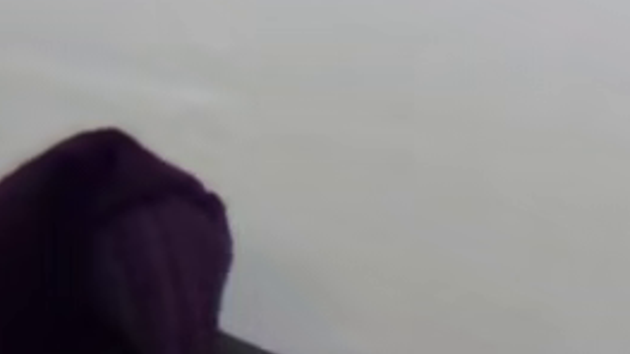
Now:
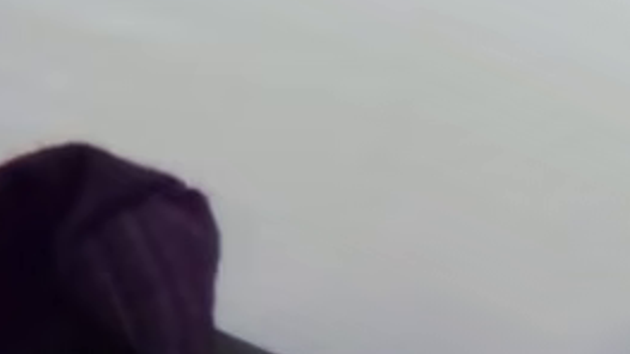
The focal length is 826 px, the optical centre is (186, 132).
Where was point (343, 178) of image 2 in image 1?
[411, 297]
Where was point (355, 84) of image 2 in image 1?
[417, 201]
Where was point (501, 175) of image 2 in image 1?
[576, 278]
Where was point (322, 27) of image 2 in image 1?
[377, 145]
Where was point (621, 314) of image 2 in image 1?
out of view
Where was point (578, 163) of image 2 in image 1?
out of view
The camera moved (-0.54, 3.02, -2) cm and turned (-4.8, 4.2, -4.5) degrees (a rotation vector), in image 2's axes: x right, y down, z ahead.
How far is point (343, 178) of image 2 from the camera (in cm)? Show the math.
Same point in image 1: (411, 297)
Lens distortion: too large to triangulate
Depth ≈ 40.6 cm
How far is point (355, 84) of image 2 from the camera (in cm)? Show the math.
Same point in image 1: (417, 201)
Lens distortion: too large to triangulate
Depth ≈ 38.8 cm
